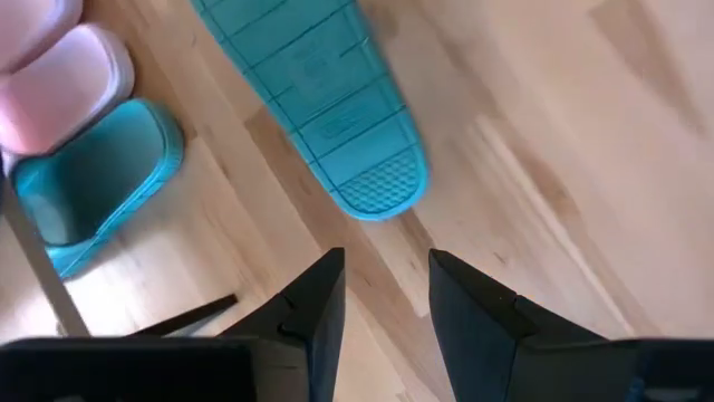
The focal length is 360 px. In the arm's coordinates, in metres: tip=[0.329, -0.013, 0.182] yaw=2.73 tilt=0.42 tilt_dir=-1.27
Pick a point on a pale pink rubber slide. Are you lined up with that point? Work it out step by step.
Pale pink rubber slide: pixel (73, 84)
Spot straight below the gripper: (439, 220)
Gap right in the picture ≈ -0.341 m
Gap up in the picture ≈ 0.127 m
Picture right, in the arm's axes = (cos(yaw), sin(yaw)) = (cos(2.73), sin(2.73)) = (-0.916, 0.400)
Picture up, in the arm's axes = (-sin(yaw), cos(yaw)) = (-0.400, -0.916)
Move = gap right × picture right + gap up × picture up = -0.341 × (-0.916, 0.400) + 0.127 × (-0.400, -0.916) = (0.262, -0.253) m
Goal = tip + move = (0.329, -0.013) + (0.262, -0.253) = (0.591, -0.266) m
Length of the move = √(0.262² + (-0.253)²) = 0.364 m
Lined up (within 0.02 m)? 0.364 ≥ 0.02, so no
